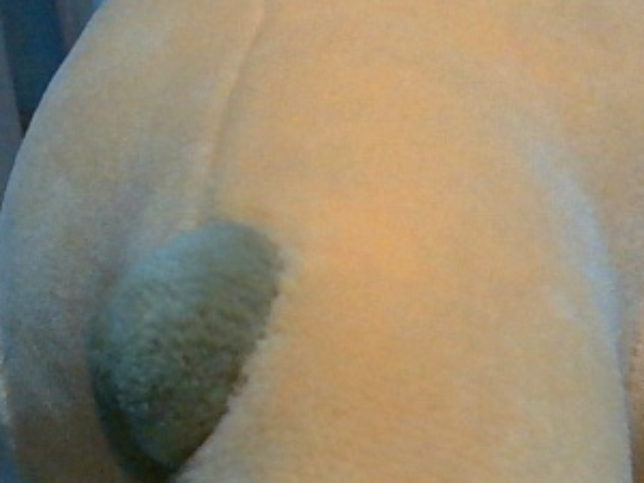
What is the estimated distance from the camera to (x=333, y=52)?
0.088 meters

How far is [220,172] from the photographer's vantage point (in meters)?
0.079

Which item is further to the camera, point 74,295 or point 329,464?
point 74,295

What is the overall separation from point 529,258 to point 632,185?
0.032 m

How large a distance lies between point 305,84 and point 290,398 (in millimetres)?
34

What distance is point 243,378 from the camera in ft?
0.210

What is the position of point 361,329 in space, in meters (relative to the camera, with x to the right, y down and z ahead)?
(0.003, 0.007, 0.065)

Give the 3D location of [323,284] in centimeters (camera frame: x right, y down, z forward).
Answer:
(0.0, 0.3, 6.7)

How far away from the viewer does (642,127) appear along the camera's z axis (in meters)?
0.104

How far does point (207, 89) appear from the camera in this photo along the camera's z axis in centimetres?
9.0

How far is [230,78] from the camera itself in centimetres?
8.9

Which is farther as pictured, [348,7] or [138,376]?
[348,7]

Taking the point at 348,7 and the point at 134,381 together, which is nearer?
the point at 134,381

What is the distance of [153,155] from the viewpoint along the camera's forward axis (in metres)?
0.088

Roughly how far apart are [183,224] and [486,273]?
27 millimetres

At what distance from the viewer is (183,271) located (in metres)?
0.065

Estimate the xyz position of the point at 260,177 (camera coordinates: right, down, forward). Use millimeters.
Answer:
(-5, -6, 77)

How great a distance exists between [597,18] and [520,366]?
0.195 feet

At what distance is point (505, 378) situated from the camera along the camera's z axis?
6.6 cm
